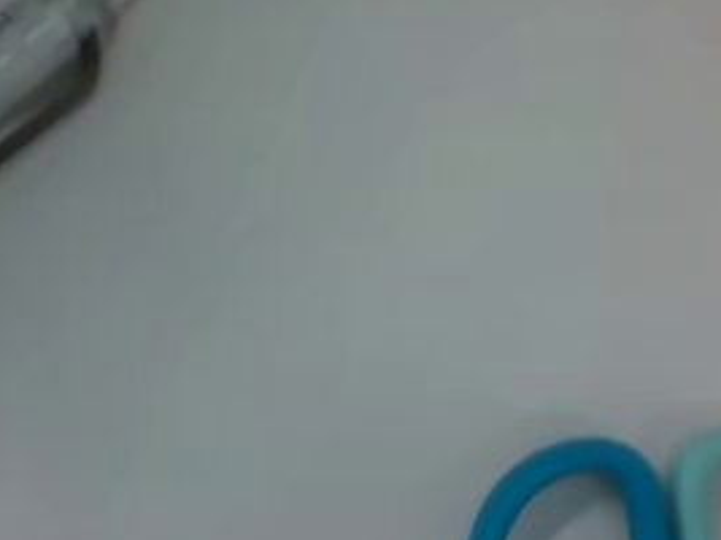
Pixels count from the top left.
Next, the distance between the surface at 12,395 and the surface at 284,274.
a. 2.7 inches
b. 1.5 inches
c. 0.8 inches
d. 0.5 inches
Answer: b. 1.5 inches
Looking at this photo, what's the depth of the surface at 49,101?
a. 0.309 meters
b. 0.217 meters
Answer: b. 0.217 meters
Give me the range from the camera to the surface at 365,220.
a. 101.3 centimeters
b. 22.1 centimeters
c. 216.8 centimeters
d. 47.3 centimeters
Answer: b. 22.1 centimeters
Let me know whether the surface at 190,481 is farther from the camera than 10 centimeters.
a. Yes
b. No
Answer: a. Yes
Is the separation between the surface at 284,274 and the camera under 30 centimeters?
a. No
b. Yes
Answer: b. Yes
